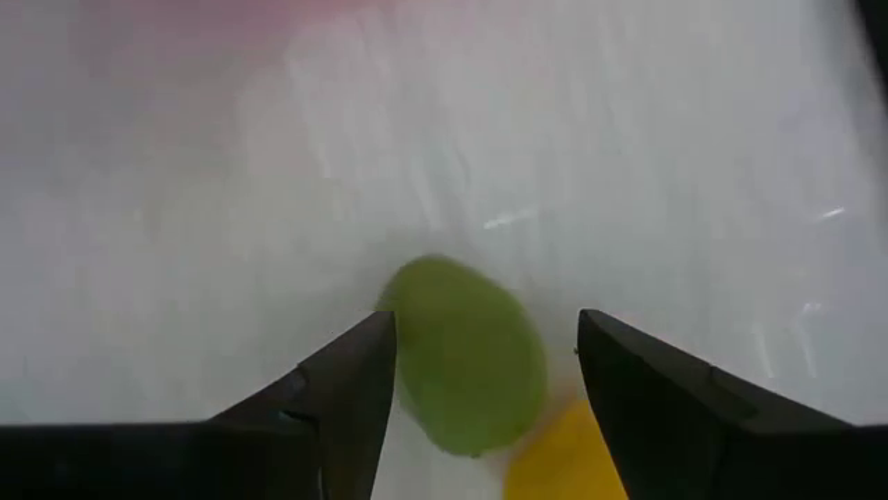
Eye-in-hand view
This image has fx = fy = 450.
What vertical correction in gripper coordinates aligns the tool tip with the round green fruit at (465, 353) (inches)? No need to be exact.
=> Down by 1in
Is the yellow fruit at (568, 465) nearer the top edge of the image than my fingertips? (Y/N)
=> N
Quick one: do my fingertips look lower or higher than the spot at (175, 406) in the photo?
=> Higher
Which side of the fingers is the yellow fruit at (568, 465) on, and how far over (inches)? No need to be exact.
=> Right by 1in
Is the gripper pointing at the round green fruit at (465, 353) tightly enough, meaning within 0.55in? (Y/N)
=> N
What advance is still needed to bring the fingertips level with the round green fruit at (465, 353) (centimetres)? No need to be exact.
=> 3cm
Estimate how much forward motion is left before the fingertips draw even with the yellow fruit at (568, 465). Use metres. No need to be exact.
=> 0.02m
